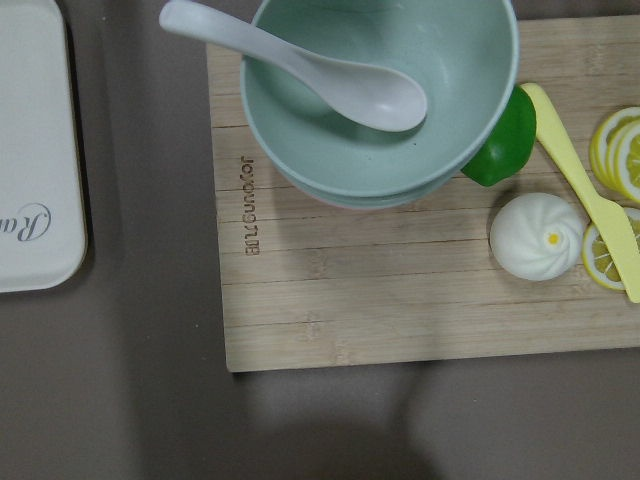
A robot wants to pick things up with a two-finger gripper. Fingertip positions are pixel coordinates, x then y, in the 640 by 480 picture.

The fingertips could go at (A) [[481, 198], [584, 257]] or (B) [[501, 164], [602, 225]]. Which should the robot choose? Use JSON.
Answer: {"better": "A", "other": "slips"}

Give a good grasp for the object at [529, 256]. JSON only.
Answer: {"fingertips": [[523, 293], [531, 178]]}

